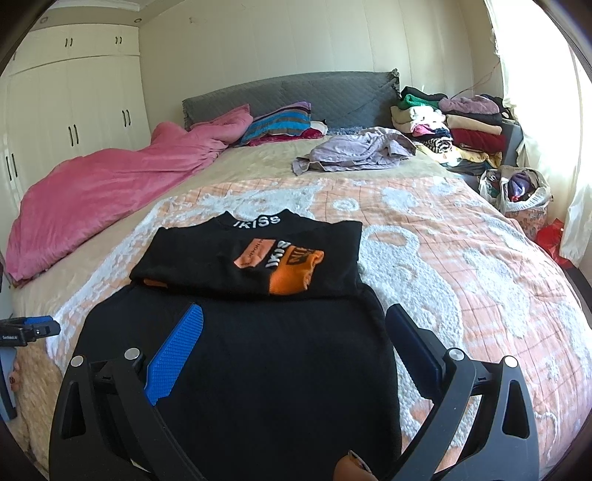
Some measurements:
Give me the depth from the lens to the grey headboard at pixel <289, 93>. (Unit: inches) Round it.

That's 69 inches.

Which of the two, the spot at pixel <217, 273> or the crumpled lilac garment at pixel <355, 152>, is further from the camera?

It's the crumpled lilac garment at pixel <355, 152>.

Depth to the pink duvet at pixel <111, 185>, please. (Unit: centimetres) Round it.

It's roughly 63 centimetres from the lens.

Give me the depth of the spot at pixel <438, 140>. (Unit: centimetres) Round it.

The camera is 122 centimetres from the spot at pixel <438, 140>.

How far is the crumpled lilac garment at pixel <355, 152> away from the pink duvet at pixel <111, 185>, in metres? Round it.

0.95 metres

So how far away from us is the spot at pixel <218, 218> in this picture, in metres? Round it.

Approximately 0.46 metres.

